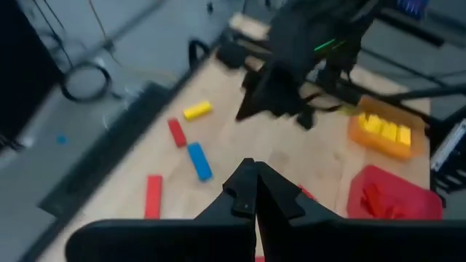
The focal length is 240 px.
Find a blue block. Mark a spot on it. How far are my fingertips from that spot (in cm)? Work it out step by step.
Where the fingertips would meet: at (256, 174), depth ≈ 11.0 cm
Blue block: at (194, 150), depth ≈ 56.3 cm
Ahead = object depth - fingertip depth = 56.3 - 11.0 = 45.3 cm
Right of the fingertips ≈ -10.6 cm
Down from the fingertips ≈ 2.1 cm
Straight-line distance = √(ahead² + right² + down²) = √(45.3² + (-10.6)² + 2.1²) = 46.6 cm
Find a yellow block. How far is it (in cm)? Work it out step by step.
Pixel: (199, 109)
Opposite edges: (185, 116), (210, 104)
Size in pixels = √((210 - 185)² + (116 - 104)²) = 28 px
Real size ≈ 7.4 cm
Depth = focal length × real size / size in pixels = 240 × 7.4 / 28 = 63.4 cm
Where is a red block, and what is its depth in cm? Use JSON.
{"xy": [173, 124], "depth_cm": 59.0}
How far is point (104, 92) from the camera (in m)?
1.575
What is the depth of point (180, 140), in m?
0.572
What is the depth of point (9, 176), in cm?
124.9
